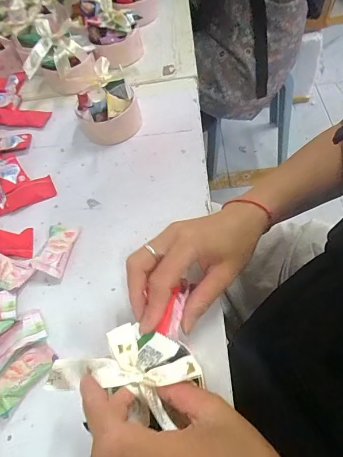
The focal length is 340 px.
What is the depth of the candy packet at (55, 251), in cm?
37.4
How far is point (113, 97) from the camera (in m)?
0.40
